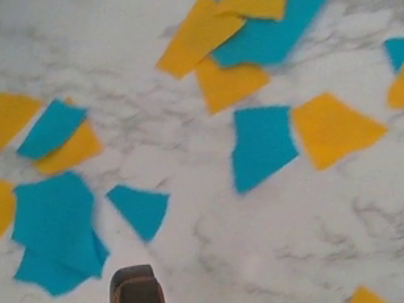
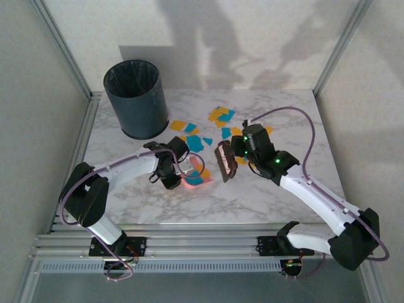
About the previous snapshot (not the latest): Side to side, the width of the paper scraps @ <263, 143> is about 4.2 cm.
